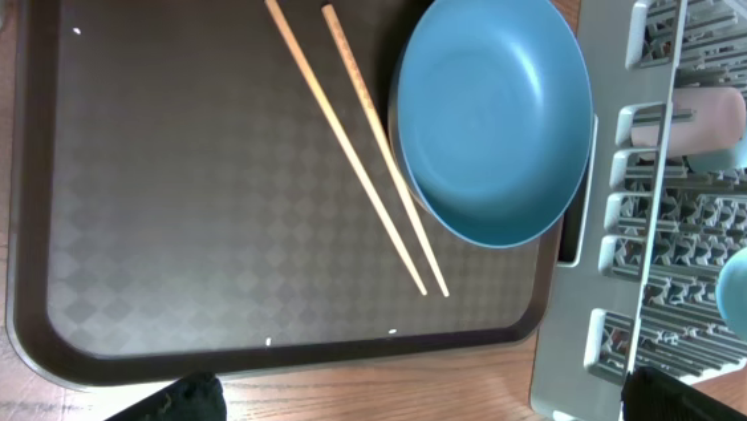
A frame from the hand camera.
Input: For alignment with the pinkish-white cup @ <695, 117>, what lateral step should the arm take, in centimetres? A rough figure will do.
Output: Right: 26 centimetres
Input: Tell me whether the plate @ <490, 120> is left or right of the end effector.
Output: Right
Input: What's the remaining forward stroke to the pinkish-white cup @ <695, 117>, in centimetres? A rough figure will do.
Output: 35 centimetres
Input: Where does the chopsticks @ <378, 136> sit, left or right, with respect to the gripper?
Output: Left
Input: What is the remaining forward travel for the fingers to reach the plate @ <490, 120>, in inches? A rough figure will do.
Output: 12 inches
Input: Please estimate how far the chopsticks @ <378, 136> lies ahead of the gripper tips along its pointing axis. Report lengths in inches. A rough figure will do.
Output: 10 inches
